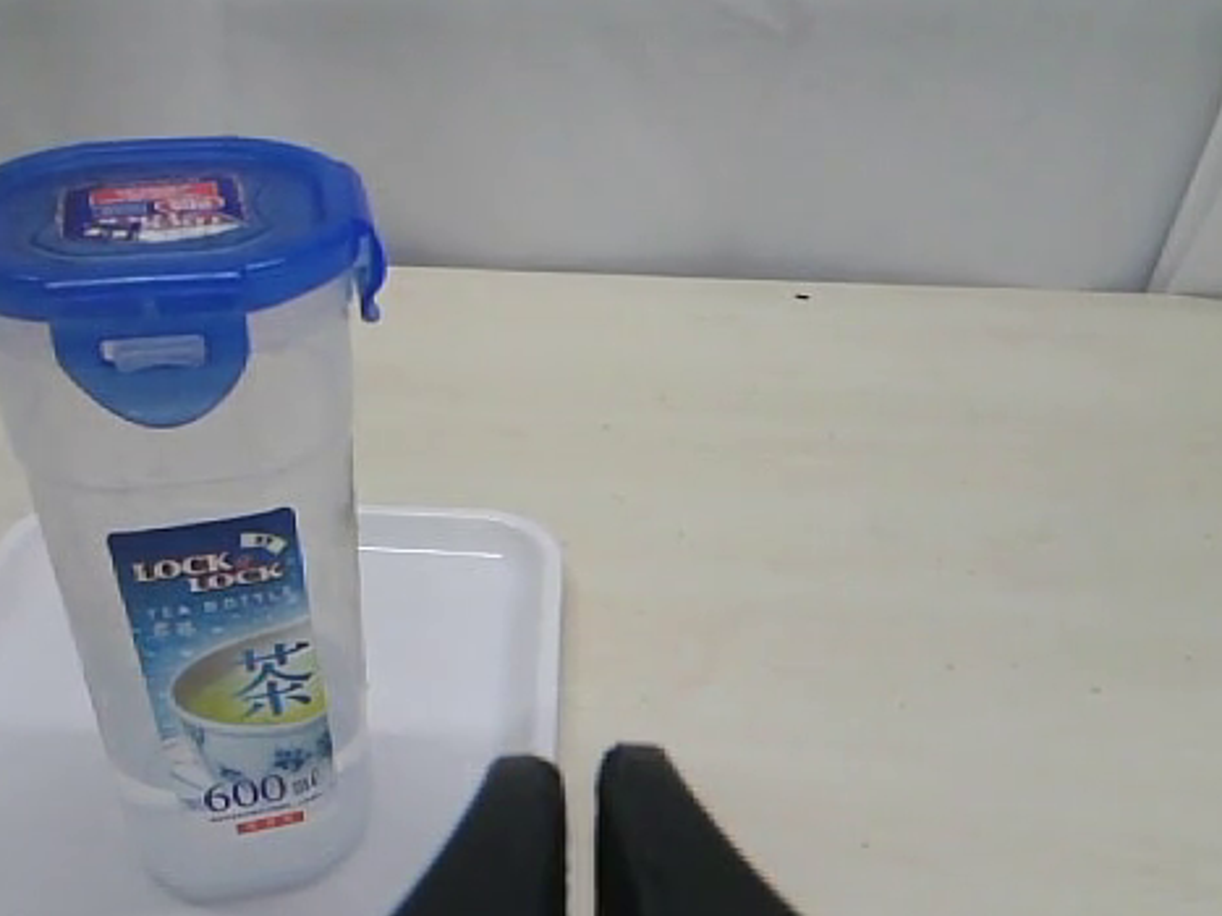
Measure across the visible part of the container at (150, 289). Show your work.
Actual size ≈ 17.6 cm
Opposite edges: (102, 145), (365, 809)
Size in pixels = sqrt((365 - 102)^2 + (809 - 145)^2) = 714 px
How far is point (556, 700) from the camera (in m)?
0.40
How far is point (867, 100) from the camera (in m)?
0.63
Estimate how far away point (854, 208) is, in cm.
65.8
